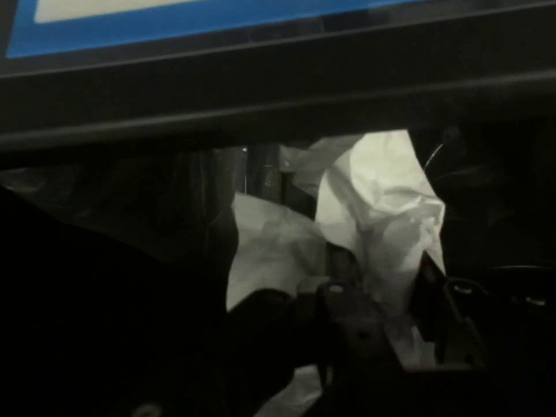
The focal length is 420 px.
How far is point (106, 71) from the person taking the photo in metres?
0.13

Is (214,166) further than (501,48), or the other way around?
(214,166)

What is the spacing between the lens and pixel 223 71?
11.9 cm

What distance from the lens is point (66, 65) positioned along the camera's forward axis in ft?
0.43

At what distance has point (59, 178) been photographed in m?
0.22

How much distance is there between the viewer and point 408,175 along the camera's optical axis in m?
0.16

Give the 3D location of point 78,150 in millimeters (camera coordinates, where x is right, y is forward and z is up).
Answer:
(-60, 131, 18)

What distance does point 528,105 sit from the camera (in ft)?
0.36

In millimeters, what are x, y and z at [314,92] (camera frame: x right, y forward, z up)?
(10, 112, 31)

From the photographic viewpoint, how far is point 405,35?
112 millimetres

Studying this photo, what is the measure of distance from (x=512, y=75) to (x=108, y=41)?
0.369 feet

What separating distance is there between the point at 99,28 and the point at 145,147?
39mm

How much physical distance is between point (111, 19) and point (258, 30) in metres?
0.05

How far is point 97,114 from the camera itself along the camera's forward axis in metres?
0.12

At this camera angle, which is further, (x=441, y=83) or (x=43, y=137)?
(x=43, y=137)

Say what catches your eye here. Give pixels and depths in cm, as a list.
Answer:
- white paper scrap (389,202): 15.4 cm

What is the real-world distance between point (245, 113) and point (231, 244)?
31.3cm

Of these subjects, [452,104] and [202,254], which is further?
[202,254]
